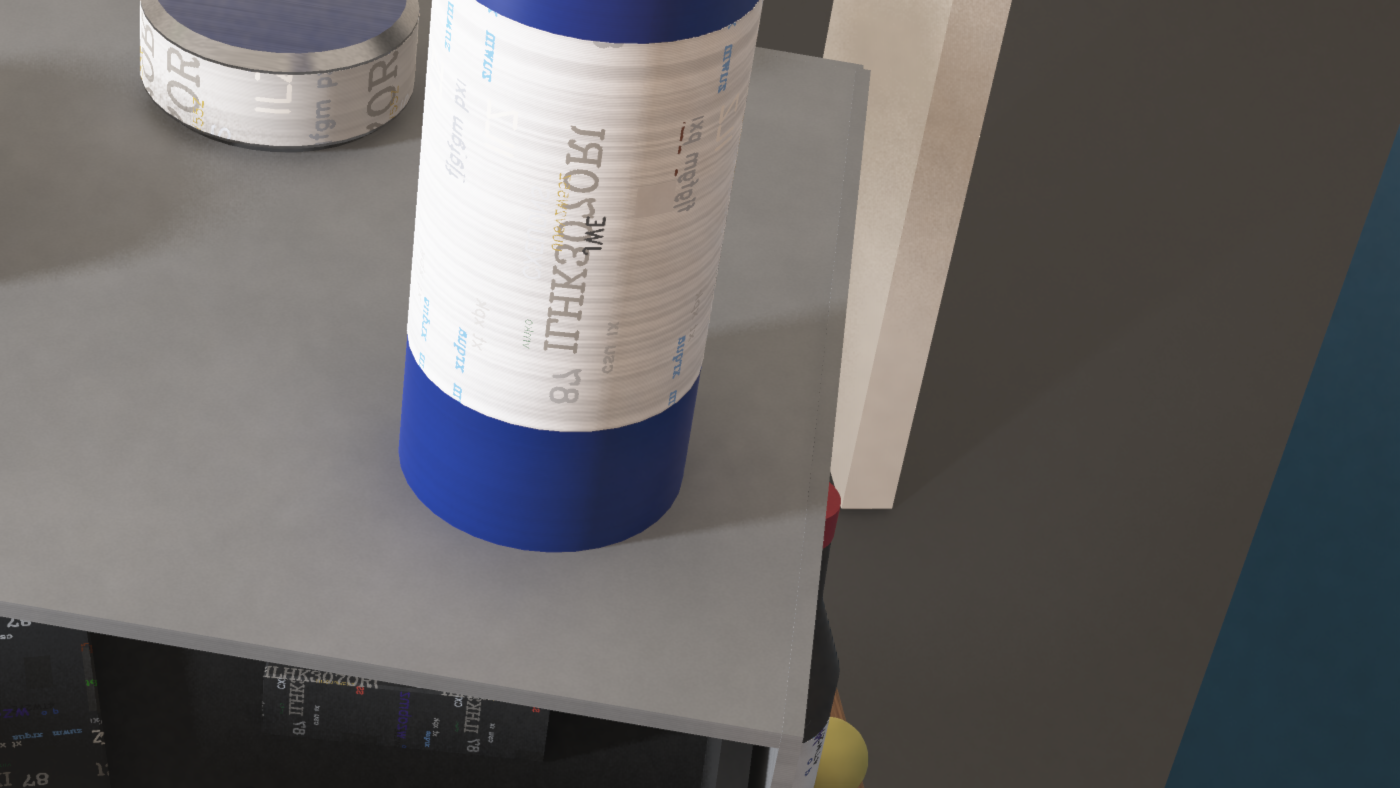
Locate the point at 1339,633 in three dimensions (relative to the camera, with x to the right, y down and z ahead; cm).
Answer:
(32.0, 12.0, 127.2)

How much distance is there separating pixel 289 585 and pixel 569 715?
0.659ft

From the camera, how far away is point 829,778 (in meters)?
1.193

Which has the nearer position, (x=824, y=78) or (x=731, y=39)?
(x=731, y=39)

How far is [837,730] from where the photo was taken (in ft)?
3.936

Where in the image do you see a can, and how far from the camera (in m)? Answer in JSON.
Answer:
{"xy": [280, 68], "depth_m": 0.751}

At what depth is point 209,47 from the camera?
0.752 m

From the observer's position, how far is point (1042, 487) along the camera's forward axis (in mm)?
2596

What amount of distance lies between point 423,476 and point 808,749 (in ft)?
1.557

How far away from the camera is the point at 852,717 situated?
2299 millimetres

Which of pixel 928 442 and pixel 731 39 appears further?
pixel 928 442

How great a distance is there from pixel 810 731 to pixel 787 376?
1.295 feet

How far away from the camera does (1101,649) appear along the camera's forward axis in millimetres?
2415

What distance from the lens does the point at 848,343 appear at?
249.9 centimetres

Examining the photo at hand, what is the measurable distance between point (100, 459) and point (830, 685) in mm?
486

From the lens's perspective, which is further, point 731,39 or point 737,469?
point 737,469

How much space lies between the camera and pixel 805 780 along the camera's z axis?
1.106 metres

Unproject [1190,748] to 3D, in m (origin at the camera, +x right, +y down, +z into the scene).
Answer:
(0.281, 0.203, 1.457)
